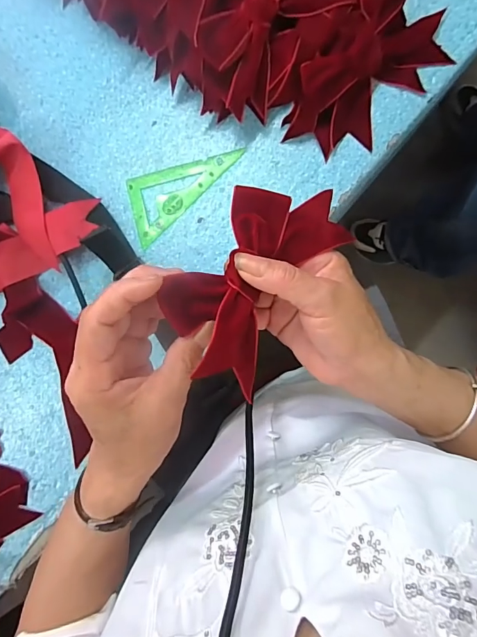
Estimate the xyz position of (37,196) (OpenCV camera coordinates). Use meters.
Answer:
(-0.178, -0.108, 0.364)

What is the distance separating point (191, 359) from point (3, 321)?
249 mm

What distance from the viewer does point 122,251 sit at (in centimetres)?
37.7

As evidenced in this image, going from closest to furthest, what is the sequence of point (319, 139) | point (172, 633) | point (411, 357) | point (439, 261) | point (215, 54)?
point (172, 633), point (411, 357), point (215, 54), point (319, 139), point (439, 261)

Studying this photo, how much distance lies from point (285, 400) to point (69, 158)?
0.31 meters

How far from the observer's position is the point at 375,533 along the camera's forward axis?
217 mm

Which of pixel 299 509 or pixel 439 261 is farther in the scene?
pixel 439 261

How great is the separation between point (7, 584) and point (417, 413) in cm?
41.1

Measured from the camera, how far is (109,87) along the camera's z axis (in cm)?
38.4

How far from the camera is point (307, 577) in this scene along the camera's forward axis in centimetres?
21.8

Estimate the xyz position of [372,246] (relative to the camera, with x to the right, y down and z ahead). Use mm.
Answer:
(331, -177, 1013)

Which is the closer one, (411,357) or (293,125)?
(411,357)

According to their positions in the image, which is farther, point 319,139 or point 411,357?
point 319,139

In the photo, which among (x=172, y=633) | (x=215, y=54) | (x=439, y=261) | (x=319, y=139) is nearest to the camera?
(x=172, y=633)

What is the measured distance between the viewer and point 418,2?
0.36 meters

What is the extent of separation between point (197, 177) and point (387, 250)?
0.73 m

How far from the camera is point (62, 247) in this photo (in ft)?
1.20

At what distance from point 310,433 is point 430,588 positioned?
0.519 feet

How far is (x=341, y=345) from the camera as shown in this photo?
0.835 ft

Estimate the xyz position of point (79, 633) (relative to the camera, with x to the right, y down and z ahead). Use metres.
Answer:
(-0.111, 0.218, 0.285)

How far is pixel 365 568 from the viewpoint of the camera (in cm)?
21.0

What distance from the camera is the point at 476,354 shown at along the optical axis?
1037 millimetres

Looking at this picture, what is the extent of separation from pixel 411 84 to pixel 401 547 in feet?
1.17
